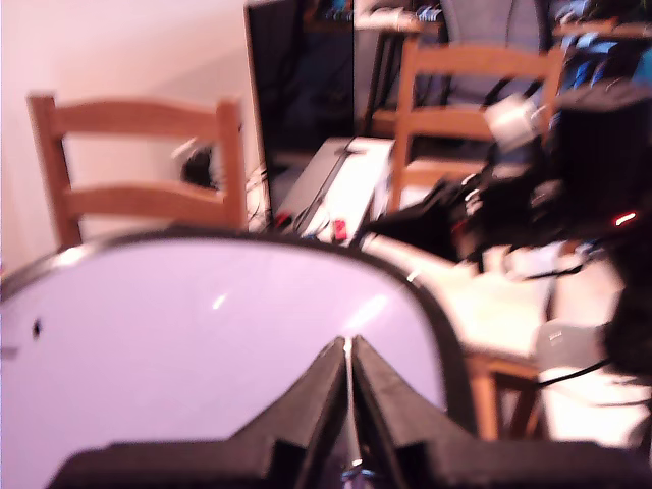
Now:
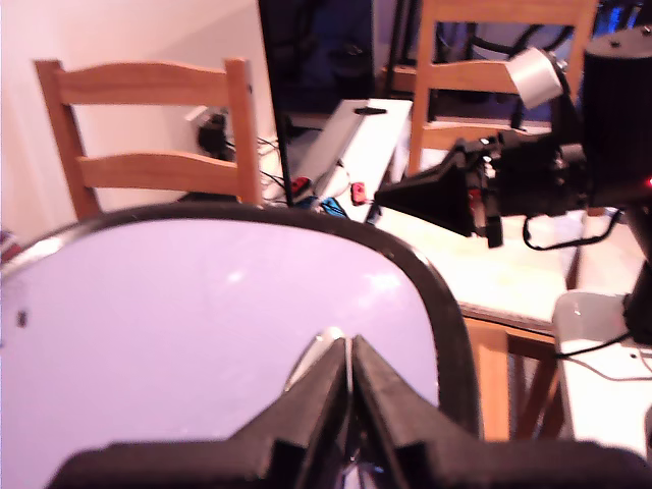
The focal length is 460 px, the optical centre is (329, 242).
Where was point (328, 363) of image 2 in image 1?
on the gripper
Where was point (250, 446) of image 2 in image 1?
on the gripper
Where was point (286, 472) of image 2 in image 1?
on the gripper
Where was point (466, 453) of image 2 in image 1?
on the gripper
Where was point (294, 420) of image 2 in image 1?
on the gripper
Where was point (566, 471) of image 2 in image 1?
on the gripper
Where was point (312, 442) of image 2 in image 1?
on the gripper
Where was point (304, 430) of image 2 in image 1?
on the gripper
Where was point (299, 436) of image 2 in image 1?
on the gripper
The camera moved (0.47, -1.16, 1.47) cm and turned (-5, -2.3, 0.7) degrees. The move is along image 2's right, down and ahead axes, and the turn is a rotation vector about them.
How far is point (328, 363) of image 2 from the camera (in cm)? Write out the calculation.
Match in image 1: it moves with the camera, so can't triangulate
Depth by eye ≈ 11.1 cm
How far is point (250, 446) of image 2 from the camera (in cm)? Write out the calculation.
Match in image 1: it moves with the camera, so can't triangulate
Depth by eye ≈ 5.8 cm
